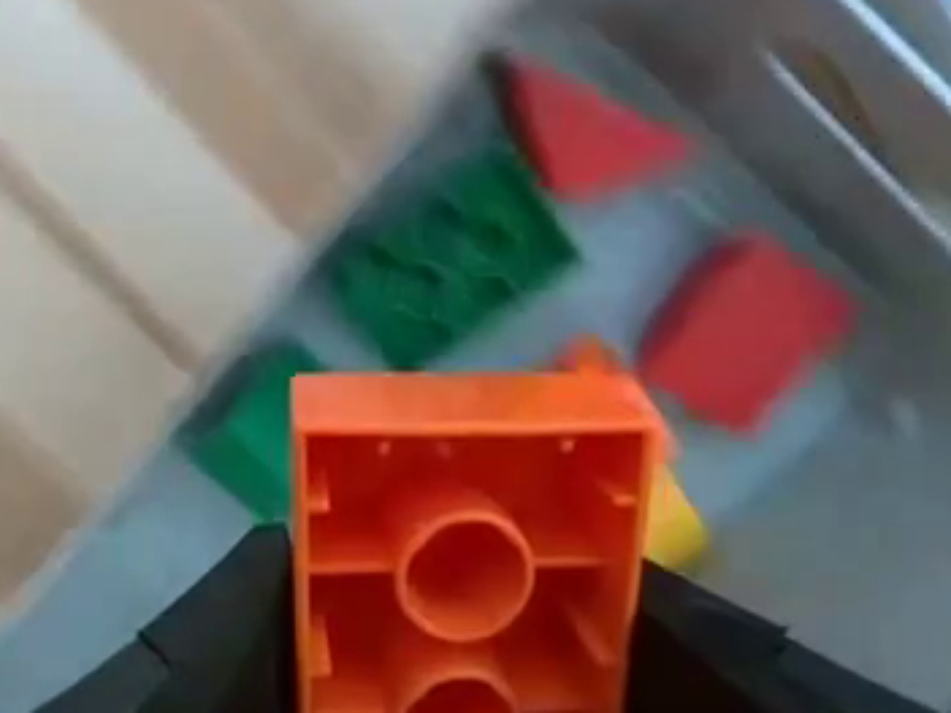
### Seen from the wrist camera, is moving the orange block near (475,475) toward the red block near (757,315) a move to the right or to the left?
Right.

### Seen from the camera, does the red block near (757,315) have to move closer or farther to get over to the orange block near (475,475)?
Closer.

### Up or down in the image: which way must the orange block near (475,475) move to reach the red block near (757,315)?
Up.

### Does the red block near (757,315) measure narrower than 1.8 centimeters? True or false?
False.

